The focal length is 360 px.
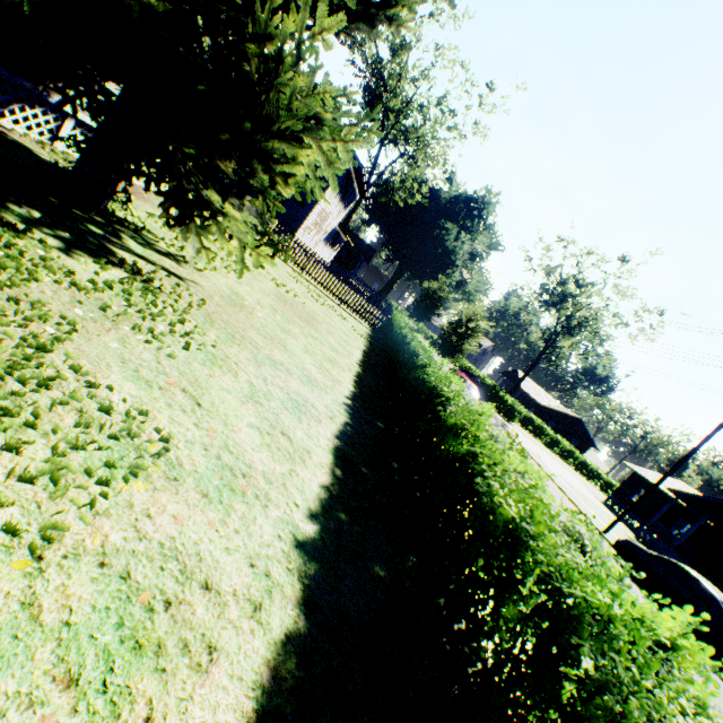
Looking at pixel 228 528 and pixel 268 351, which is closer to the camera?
pixel 228 528

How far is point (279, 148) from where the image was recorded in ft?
20.0

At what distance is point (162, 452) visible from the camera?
3154mm

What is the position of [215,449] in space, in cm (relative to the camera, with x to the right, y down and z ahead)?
(-151, 91, 374)

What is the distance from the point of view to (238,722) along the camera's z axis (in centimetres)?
200

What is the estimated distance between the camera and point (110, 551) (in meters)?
2.28

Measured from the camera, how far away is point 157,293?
5.87 metres

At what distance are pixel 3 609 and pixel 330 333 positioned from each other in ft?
37.9

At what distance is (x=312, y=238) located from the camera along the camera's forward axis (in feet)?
102

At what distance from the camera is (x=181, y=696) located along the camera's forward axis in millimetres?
1928

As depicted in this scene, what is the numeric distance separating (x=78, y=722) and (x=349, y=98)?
31.2 feet

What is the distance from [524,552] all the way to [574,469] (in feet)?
196

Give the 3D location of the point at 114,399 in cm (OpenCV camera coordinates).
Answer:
(-230, 35, 337)

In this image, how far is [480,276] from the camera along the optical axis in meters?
70.0

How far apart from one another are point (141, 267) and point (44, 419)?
14.8 ft

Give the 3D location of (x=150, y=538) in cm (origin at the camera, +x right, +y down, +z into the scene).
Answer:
(-147, 123, 252)

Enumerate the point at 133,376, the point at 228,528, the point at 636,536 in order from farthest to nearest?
the point at 636,536 → the point at 133,376 → the point at 228,528

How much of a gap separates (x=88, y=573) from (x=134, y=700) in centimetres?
72

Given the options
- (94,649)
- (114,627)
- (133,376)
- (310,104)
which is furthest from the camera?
(310,104)

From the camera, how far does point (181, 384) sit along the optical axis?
4.27 meters

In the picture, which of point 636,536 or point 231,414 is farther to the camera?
point 636,536

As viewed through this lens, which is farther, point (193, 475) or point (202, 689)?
point (193, 475)

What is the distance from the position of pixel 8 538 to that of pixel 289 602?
1.86 m
